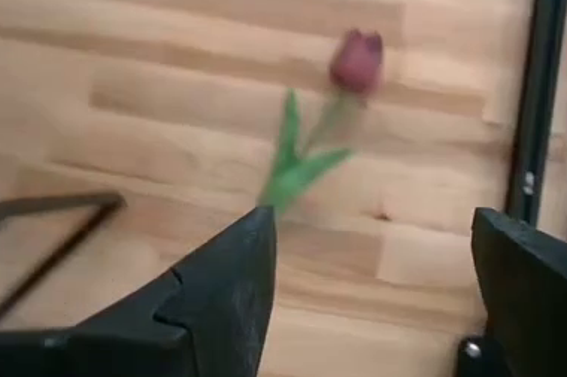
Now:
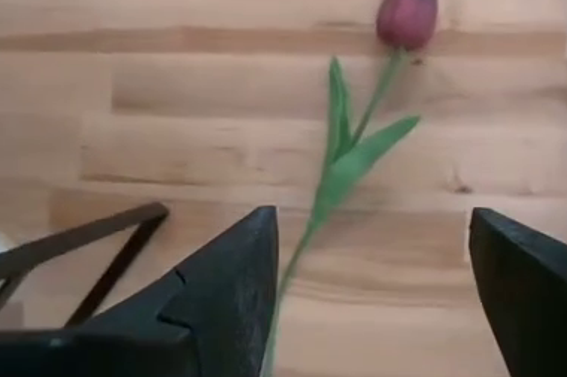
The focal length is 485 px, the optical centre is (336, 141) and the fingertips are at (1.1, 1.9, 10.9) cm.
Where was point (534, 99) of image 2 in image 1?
[453, 149]
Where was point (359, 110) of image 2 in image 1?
[305, 136]
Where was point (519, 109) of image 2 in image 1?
[439, 155]
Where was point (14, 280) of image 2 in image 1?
out of view
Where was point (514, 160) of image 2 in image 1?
[429, 197]
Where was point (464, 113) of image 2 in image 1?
[393, 152]
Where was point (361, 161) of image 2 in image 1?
[301, 179]
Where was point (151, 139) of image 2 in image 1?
[120, 134]
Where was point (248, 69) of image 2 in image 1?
[215, 87]
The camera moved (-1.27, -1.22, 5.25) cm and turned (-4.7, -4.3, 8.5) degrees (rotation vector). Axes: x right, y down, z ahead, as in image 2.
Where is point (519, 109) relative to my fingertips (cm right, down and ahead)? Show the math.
Same point in image 1: (439, 155)
Lens distortion: small
With the camera's turn undone = (439, 155) rotated by (4.7, 4.3, -8.5) degrees = (476, 97)
Parallax in x = 476 - 519 = -43 px
Pixels from centre = 476 - 336 = 140 px
Depth = (focal length × move right - pixels from centre × move ahead) / parallax = (485 × (-1.27) - 140 × 5.25) / (-43) = (-615.95 - 735) / (-43) = -1350.95 / (-43) = 31.4 cm
Right of the camera ≈ 12.0 cm
Down from the camera ≈ -2.1 cm
From the fingertips = (right, down, depth) - fingertips = (12.0, -2.1, 31.4) - (1.1, 1.9, 10.9) = (10.9, -4.0, 20.5) cm
Between the fingers? no
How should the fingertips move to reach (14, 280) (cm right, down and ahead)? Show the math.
Same point in image 1: out of view, so can't triangulate
Depth by eye ≈ 19.0 cm
Right of the camera ≈ -12.8 cm
Down from the camera ≈ 5.6 cm
From the fingertips = (right, down, depth) - fingertips = (-12.8, 5.6, 19.0) - (1.1, 1.9, 10.9) = (-13.9, 3.7, 8.1) cm
Between the fingers? no
